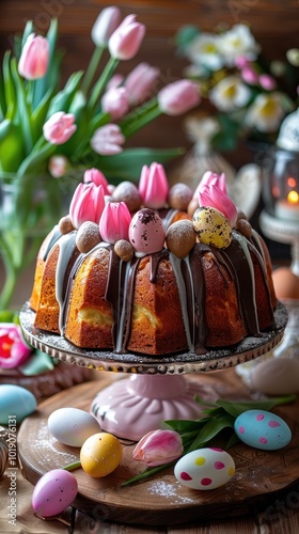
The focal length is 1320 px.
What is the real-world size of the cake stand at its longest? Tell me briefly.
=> close to 0.25 metres
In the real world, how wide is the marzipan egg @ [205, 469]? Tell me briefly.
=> Roughly 0.04 metres.
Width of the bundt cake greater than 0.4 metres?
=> No
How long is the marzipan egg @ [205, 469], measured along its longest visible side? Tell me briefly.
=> Somewhere around 0.06 metres.
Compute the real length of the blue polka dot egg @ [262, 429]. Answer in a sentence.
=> My estimate is 0.06 metres.
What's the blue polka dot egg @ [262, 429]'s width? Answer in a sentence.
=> I'd estimate 0.04 metres.
